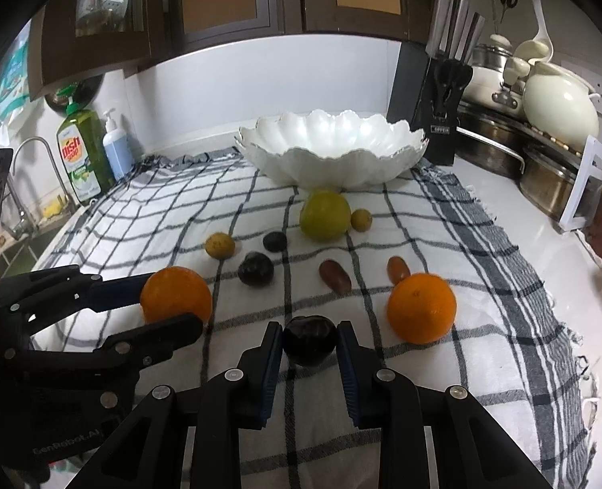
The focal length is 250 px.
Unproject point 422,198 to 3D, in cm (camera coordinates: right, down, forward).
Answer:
(15.6, -6.2, 28.9)

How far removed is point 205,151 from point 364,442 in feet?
1.850

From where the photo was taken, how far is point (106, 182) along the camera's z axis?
1.386ft

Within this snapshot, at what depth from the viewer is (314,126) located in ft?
1.455

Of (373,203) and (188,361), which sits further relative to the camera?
(373,203)

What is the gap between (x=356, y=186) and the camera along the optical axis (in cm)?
28.7

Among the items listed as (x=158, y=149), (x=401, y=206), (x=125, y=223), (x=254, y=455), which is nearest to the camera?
(x=254, y=455)

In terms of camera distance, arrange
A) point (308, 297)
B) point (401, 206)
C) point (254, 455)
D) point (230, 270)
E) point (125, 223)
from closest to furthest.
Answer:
1. point (254, 455)
2. point (308, 297)
3. point (230, 270)
4. point (401, 206)
5. point (125, 223)

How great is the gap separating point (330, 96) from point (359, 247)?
0.412m

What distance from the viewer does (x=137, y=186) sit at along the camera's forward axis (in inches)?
16.63

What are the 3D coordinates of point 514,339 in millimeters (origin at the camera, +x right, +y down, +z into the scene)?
(164, 70, 126)

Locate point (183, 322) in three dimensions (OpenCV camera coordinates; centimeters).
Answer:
(-5.9, 3.8, 10.8)

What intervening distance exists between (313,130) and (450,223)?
0.316 m

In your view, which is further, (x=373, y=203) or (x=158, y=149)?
(x=158, y=149)

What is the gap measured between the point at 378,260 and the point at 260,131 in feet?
1.028

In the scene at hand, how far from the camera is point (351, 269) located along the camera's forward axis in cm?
20.1

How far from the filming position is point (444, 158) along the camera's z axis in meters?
0.377

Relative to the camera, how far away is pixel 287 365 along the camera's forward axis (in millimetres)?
141

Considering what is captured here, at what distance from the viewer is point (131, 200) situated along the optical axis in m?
0.374

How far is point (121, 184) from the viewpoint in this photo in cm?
42.4

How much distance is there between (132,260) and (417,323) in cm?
28.5

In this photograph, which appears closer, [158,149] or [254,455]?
[254,455]

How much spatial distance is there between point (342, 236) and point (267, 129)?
28.1cm
